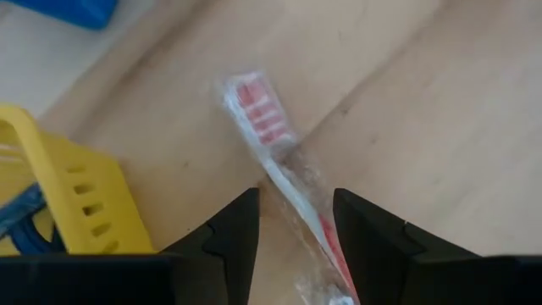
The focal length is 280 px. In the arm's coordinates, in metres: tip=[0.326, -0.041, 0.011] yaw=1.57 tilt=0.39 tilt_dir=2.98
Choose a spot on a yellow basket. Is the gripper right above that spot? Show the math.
Yellow basket: pixel (78, 174)
Where the gripper would land: (294, 199)
Error right in the picture ~ -0.075 m
Error up in the picture ~ 0.012 m
Picture right, in the arm's axes = (cos(yaw), sin(yaw)) = (cos(1.57), sin(1.57)) = (0.001, 1.000)
Picture up, in the arm's axes = (-sin(yaw), cos(yaw)) = (-1.000, 0.001)
Move = error right * picture right + error up * picture up = -0.075 * (0.001, 1.000) + 0.012 * (-1.000, 0.001) = (-0.012, -0.075) m
New position = tip + move = (0.326, -0.041) + (-0.012, -0.075) = (0.314, -0.116) m
Length of the move = sqrt((-0.012)**2 + (-0.075)**2) = 0.076 m
Lined up (within 0.02 m)? 0.076 >= 0.02, so no
